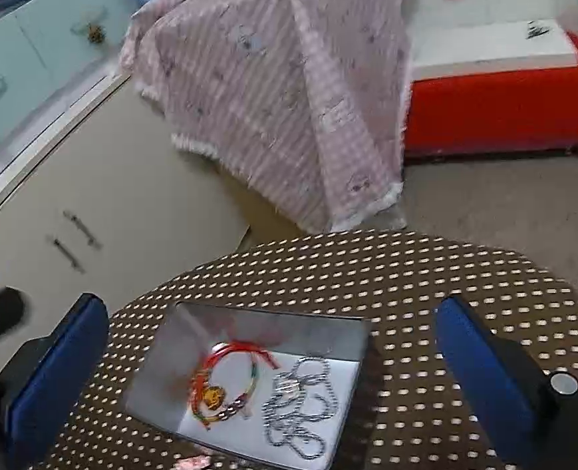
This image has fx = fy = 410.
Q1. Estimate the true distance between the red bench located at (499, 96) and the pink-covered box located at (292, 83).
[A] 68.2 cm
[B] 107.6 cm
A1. [A]

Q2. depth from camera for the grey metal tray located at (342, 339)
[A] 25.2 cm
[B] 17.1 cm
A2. [A]

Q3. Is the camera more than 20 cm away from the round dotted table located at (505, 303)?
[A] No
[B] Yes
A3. [B]

